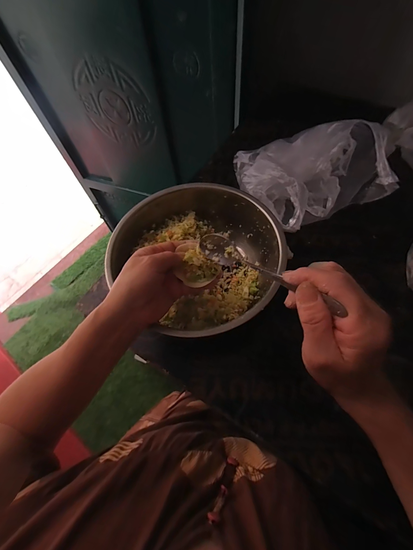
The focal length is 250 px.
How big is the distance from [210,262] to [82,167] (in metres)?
0.976

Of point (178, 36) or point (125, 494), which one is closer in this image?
point (125, 494)

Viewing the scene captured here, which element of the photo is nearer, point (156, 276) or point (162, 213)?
point (156, 276)

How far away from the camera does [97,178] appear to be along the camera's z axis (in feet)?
3.582

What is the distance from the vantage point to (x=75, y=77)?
0.680 m

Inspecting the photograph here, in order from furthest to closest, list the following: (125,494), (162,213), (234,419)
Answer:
(162,213) → (234,419) → (125,494)

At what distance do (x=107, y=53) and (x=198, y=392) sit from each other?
2.521ft

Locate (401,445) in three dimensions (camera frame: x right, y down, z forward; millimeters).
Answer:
(155, 136, 198)

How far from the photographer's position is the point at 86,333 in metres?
0.268

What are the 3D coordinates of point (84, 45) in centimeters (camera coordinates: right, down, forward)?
(-29.6, -55.8, 60.7)

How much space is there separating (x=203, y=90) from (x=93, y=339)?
62.1cm

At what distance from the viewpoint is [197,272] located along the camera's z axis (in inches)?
12.73

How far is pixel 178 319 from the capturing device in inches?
13.95

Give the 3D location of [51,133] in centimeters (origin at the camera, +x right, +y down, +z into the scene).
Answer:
(-56.2, -51.3, 90.8)

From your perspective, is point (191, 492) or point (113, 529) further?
point (191, 492)

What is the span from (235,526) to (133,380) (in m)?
0.978

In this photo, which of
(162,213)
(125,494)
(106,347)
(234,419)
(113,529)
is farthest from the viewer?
(162,213)

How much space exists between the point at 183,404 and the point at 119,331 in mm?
350

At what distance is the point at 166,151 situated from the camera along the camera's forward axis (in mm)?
784

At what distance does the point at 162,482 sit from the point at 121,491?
0.110ft

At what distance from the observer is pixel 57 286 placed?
1.343 metres

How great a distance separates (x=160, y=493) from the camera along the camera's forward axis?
0.200m

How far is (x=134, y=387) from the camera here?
1.065m
